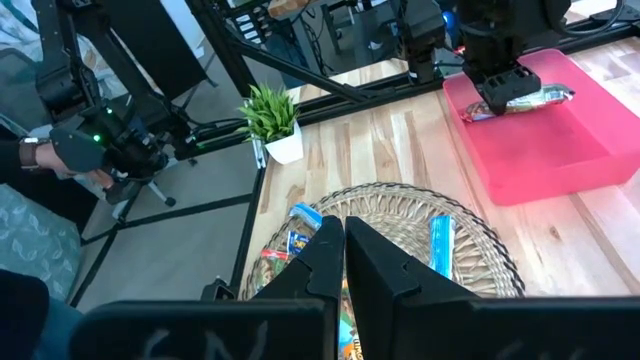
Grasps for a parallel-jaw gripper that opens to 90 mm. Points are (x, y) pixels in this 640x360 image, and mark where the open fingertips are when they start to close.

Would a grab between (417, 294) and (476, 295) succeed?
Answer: No

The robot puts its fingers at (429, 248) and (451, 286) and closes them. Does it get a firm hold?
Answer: No

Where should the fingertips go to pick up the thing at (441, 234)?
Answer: [[414, 249], [474, 251]]

